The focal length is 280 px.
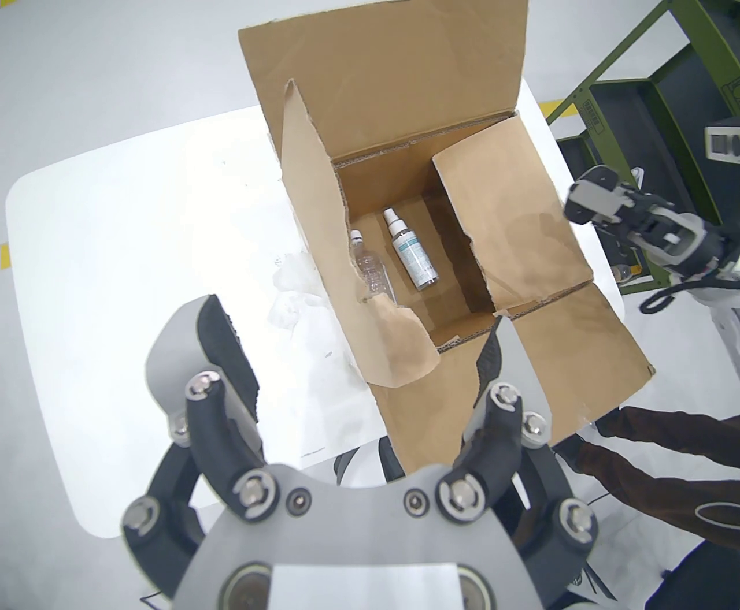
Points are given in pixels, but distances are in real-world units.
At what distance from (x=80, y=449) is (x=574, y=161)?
5.798 feet

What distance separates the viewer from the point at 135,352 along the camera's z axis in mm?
394

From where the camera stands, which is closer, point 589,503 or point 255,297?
point 255,297

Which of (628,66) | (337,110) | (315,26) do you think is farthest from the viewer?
(628,66)

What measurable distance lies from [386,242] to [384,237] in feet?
0.04

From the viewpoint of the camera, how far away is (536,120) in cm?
54.0

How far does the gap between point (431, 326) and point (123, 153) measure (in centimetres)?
57.9

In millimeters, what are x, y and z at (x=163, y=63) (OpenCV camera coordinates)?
(-825, -1026, 1062)

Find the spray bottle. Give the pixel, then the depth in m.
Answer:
(410, 252), 0.428 m

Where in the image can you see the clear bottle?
(370,271)

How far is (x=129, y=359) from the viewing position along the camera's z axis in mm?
392

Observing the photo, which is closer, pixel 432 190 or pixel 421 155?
pixel 421 155

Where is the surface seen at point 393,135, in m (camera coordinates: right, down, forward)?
(0.038, -0.196, 0.309)

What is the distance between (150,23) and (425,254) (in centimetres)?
168.7

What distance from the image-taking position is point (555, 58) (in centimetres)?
134.3

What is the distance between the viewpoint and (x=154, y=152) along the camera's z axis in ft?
1.42

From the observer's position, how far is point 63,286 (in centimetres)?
39.0

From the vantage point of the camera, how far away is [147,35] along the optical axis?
106.5cm

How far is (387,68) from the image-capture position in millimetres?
260
